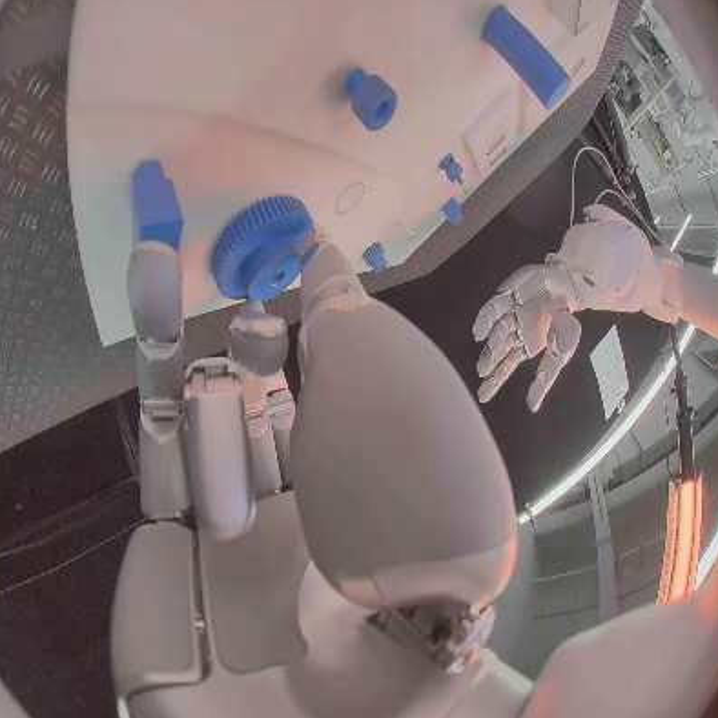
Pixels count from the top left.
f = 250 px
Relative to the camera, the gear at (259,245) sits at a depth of 10.5 cm.
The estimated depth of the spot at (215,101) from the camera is 4.3 cm.
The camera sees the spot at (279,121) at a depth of 6.1 cm.
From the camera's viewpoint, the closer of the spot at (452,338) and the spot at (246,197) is the spot at (246,197).
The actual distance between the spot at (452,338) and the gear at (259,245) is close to 97.4 cm.
